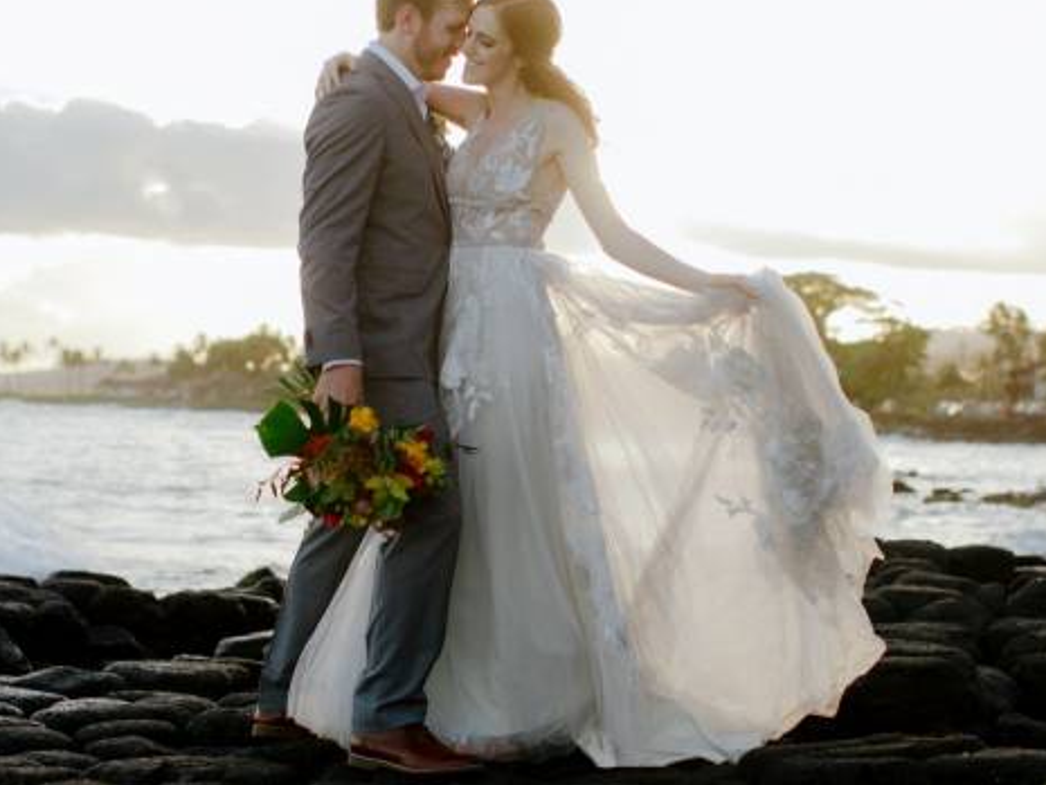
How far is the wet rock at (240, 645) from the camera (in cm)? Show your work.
Edges: (218, 642), (269, 646)
Actual span ≈ 24.0 cm
Span in pixels = sqrt((269 - 218)^2 + (646 - 642)^2) = 51 px
Focal length ≈ 1700 px
Depth = focal length * actual span / span in pixels = 1700 * 24.0 / 51 = 800.0 cm
